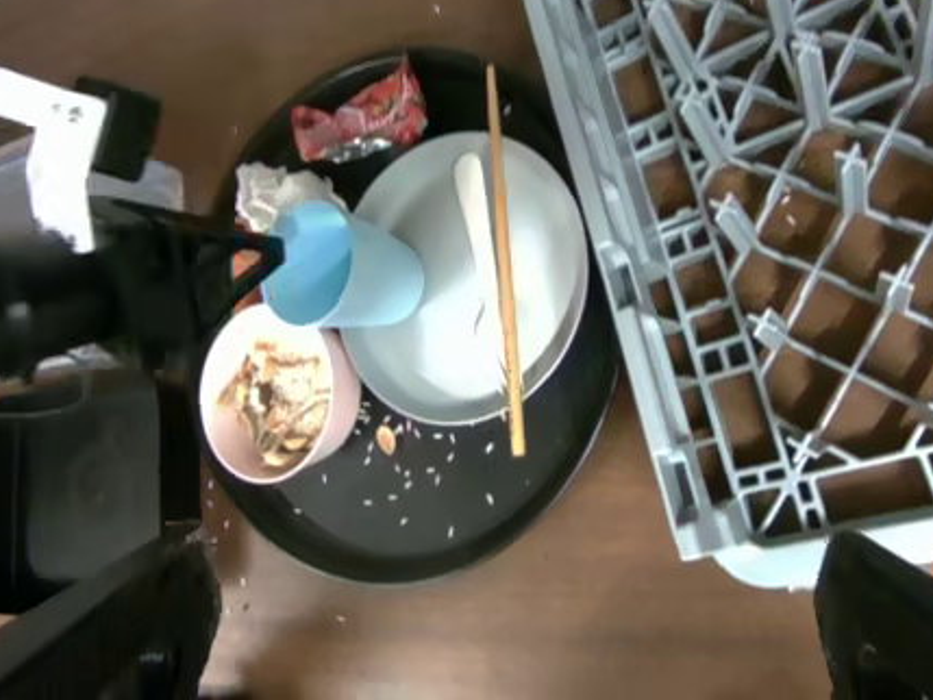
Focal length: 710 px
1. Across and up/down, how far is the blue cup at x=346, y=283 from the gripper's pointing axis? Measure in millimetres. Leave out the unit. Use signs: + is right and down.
-98, 92
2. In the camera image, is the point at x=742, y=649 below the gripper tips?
yes
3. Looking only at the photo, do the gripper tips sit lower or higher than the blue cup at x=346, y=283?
lower
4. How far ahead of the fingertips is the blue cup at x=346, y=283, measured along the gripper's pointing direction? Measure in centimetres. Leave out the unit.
31.8
